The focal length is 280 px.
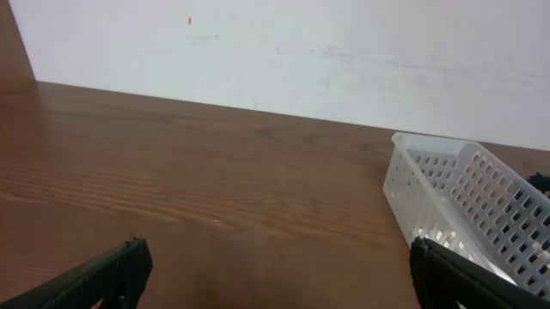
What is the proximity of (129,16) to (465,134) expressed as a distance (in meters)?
0.742

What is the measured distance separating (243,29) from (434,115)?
17.11 inches

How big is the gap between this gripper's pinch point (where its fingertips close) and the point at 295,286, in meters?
0.201

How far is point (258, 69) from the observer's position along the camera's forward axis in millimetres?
566

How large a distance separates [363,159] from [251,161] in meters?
0.200

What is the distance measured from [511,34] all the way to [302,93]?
0.395m

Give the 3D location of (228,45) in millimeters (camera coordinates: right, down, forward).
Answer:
(-97, -215, 547)

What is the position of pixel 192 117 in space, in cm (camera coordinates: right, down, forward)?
(-17.1, -7.6, 55.9)

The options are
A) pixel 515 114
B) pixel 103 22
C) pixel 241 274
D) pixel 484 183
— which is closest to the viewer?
pixel 241 274

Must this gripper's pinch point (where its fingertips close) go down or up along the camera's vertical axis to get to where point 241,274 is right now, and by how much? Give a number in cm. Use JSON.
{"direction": "down", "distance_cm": 8.4}

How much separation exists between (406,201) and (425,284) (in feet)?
0.927

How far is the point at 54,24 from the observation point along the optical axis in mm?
551

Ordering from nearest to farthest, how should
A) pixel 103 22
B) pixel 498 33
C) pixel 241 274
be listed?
pixel 241 274
pixel 498 33
pixel 103 22

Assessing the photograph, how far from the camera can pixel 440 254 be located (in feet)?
0.259

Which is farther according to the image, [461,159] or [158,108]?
[158,108]

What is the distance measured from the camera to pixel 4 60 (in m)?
0.553

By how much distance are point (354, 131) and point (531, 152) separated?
399 mm

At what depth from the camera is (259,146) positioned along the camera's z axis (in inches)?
19.30

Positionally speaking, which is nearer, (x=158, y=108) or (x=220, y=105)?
(x=158, y=108)

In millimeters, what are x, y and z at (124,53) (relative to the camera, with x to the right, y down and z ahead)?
(-316, -210, 572)

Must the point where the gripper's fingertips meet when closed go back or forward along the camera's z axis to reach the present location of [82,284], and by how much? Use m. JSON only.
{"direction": "back", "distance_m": 0.030}

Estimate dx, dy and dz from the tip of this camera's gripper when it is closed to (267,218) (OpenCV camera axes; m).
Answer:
(-0.011, 0.045, 0.250)

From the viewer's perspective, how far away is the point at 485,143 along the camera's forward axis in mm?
617

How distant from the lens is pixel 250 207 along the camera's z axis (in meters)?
0.358

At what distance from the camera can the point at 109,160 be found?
1.329 feet

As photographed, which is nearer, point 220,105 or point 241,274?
point 241,274

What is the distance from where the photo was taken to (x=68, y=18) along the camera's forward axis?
54.3 centimetres
